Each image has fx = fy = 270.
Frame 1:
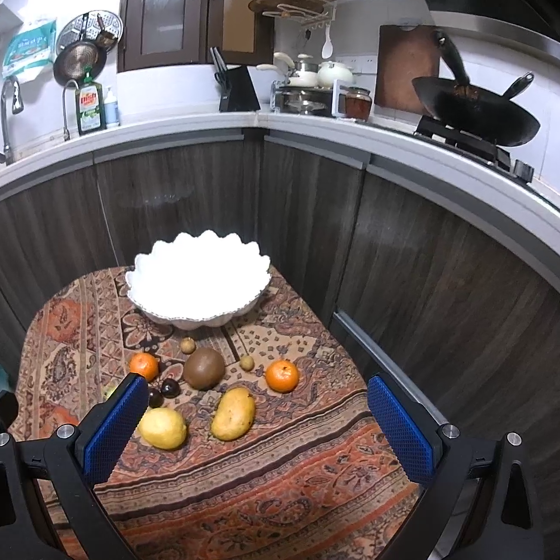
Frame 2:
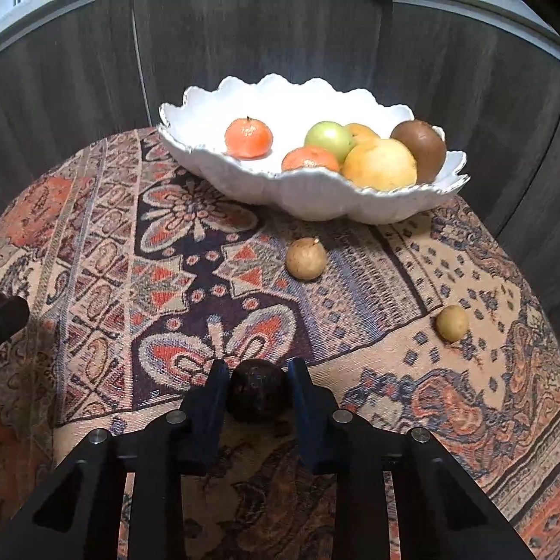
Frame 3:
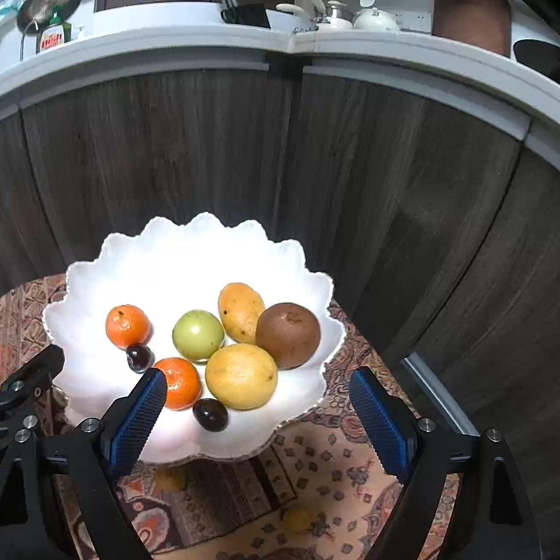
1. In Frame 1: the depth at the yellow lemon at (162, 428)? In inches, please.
11.0
